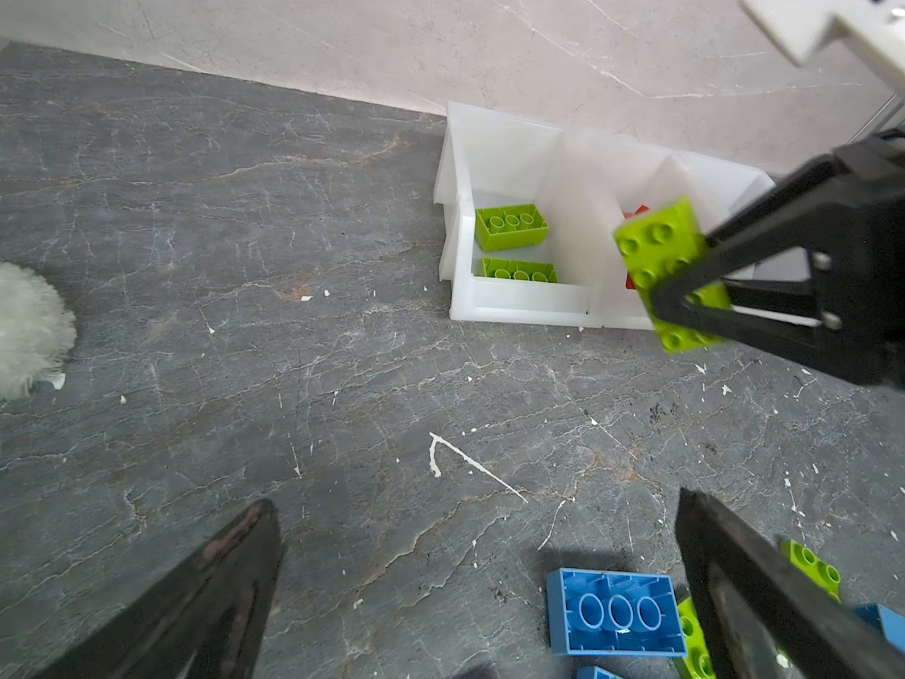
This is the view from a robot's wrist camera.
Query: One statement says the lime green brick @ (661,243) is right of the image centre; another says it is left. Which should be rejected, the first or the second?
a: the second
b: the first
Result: a: the second
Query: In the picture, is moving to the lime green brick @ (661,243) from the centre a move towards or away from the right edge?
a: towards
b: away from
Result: a: towards
